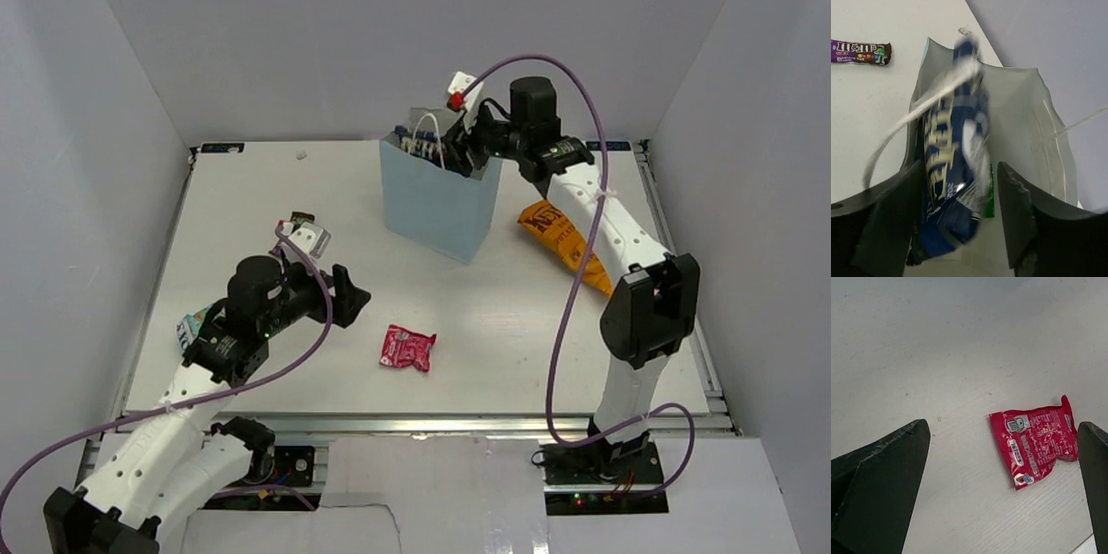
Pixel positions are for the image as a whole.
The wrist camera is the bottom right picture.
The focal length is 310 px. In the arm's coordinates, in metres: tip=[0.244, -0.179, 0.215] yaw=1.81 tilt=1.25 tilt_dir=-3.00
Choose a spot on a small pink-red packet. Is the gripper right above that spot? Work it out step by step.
Small pink-red packet: pixel (1033, 445)
Spot straight below the gripper: (955, 469)
Gap right in the picture ≈ 0.084 m
Gap up in the picture ≈ 0.029 m
Picture right, in the arm's axes = (cos(yaw), sin(yaw)) = (cos(1.81), sin(1.81)) = (-0.237, 0.972)
Picture up, in the arm's axes = (-sin(yaw), cos(yaw)) = (-0.972, -0.237)
Move = gap right · picture right + gap up · picture up = 0.084 · (-0.237, 0.972) + 0.029 · (-0.972, -0.237) = (-0.048, 0.075) m
Target = tip + move = (0.244, -0.179) + (-0.048, 0.075) = (0.196, -0.104) m
Distance to move = √((-0.048)² + 0.075²) = 0.089 m
Lined up (within 0.02 m)? 0.089 ≥ 0.02, so no
